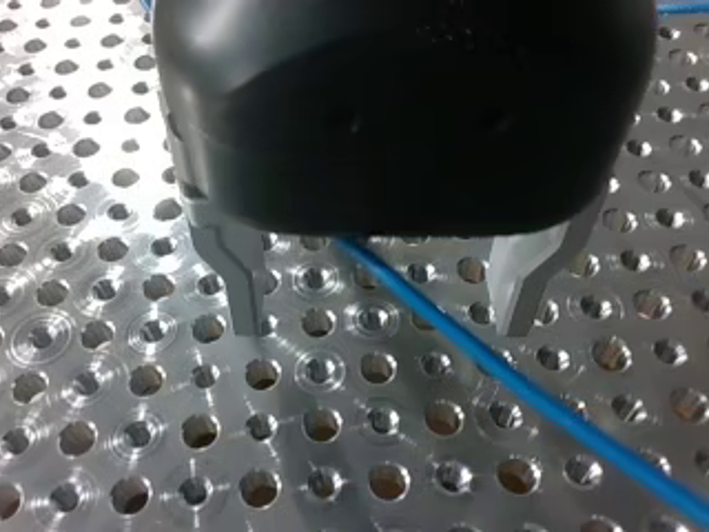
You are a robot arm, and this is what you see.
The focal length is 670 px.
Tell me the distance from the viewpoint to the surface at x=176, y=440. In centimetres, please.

15.5 centimetres

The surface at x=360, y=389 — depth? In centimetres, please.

16.2 centimetres

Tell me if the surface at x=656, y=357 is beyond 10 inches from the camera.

Nope

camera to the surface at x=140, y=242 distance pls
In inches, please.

7.5 inches

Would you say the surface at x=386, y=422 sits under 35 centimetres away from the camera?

Yep

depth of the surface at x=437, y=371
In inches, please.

6.5 inches

